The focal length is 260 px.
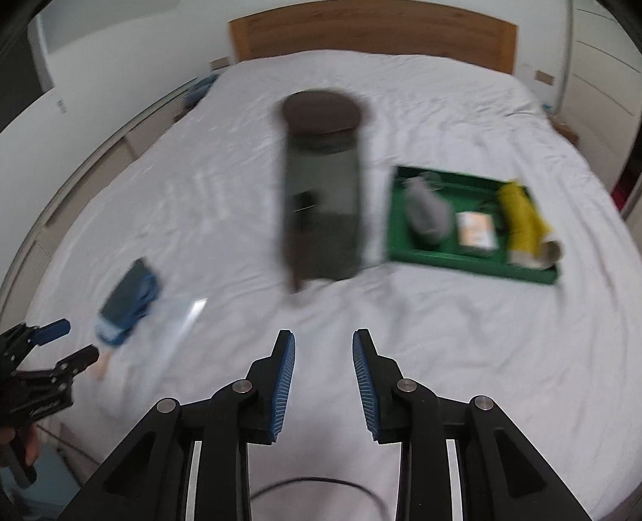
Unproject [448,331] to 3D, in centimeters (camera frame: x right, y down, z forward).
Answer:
(15.6, 8.5, 28.9)

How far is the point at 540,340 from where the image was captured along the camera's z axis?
251 millimetres

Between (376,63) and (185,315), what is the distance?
4.152 feet

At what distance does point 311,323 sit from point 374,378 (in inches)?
9.84

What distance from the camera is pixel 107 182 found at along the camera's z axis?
3.678 ft

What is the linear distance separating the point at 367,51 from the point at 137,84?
4.650 ft

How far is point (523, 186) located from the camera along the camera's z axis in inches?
15.69

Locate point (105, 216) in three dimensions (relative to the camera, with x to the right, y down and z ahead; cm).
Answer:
(-64.3, -13.8, 58.4)

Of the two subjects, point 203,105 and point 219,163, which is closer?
point 219,163

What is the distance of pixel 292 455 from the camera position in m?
0.23

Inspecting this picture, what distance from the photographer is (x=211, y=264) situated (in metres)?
0.41

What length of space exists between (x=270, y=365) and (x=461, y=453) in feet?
0.24

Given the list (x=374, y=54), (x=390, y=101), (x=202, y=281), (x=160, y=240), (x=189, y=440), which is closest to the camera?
(x=189, y=440)

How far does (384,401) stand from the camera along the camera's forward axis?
0.07 meters

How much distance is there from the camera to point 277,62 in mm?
1108

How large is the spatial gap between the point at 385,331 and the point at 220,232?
1.062ft

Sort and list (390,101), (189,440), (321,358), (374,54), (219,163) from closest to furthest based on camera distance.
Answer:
1. (189,440)
2. (321,358)
3. (219,163)
4. (390,101)
5. (374,54)

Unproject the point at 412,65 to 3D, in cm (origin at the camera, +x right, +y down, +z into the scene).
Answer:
(42.0, -91.3, 91.9)

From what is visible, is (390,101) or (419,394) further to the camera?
(390,101)

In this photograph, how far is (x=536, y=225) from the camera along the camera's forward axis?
0.32 m

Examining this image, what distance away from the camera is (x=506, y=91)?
0.76 meters

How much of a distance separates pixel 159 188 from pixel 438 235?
662 millimetres
